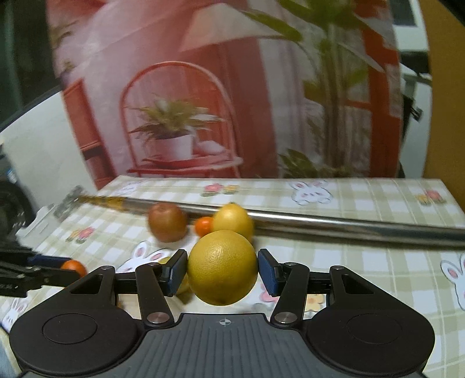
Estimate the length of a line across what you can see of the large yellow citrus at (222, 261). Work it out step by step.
True size: about 4.9 cm
Edge pixels: (222, 229), (222, 306)
Size in the image = 306 - 229 = 77 px
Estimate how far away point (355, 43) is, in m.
0.369
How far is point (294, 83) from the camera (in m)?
0.496
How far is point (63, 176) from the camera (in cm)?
116.2
